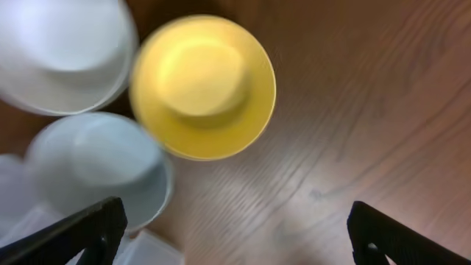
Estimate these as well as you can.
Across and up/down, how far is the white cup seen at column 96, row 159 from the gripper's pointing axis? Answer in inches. left by 5.6, then down by 2.2
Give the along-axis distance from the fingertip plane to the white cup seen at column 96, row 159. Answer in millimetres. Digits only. 138
